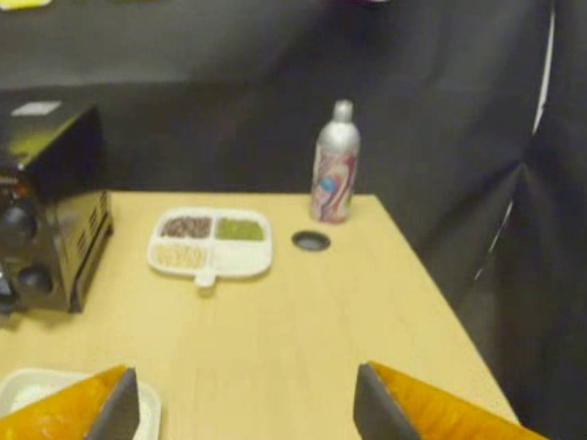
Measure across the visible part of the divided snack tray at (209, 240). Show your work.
Physical size ≈ 16.0 cm
Opposite edges: (147, 247), (271, 247)
Size in the image = 271 - 147 = 124 px
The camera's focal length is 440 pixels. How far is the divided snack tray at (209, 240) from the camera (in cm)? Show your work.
Depth = focal length * physical size / size in the image = 440 * 16.0 / 124 = 56.8 cm
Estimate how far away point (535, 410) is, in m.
0.679
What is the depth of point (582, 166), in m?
0.640
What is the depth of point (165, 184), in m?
0.818
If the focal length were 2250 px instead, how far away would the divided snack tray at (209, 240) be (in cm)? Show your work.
Depth = focal length * physical size / size in the image = 2250 * 16.0 / 124 = 290.3 cm
